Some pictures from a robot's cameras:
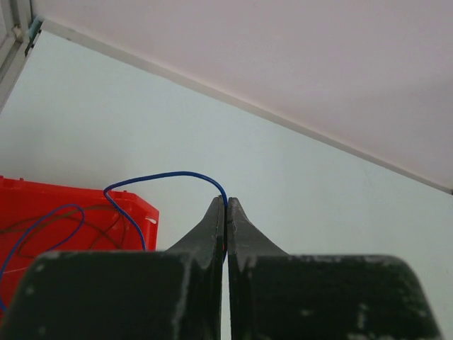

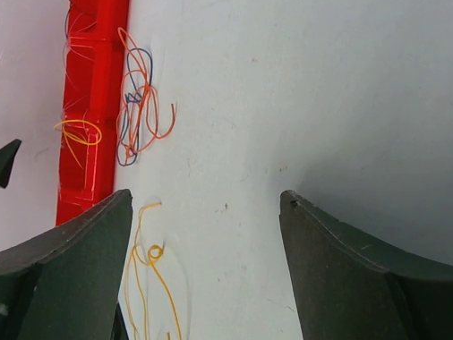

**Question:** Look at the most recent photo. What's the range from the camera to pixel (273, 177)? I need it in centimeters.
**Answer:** The camera is 17.0 centimeters from pixel (273, 177).

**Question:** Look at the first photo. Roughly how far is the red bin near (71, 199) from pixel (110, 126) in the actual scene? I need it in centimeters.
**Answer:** Estimated: 15.1 centimeters.

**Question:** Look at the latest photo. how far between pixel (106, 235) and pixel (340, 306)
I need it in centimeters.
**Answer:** It's about 7.1 centimeters.

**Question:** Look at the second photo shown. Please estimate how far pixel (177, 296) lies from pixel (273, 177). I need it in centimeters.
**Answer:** I get 15.9 centimeters.

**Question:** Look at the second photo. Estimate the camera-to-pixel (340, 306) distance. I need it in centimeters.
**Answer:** Somewhere near 8.5 centimeters.

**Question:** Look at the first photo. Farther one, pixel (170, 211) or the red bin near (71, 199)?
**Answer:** Pixel (170, 211) is the more distant one.

